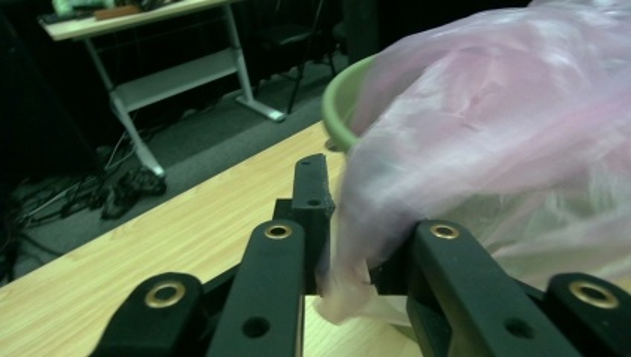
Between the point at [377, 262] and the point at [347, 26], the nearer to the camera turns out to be the point at [377, 262].
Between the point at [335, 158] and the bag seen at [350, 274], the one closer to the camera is the bag seen at [350, 274].
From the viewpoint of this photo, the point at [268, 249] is 7 centimetres away.
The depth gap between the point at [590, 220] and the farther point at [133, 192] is 136 centimetres.
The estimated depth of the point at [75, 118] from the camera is 142 centimetres.
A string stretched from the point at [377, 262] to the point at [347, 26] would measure 160 centimetres.
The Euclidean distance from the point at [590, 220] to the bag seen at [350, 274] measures 8 centimetres.
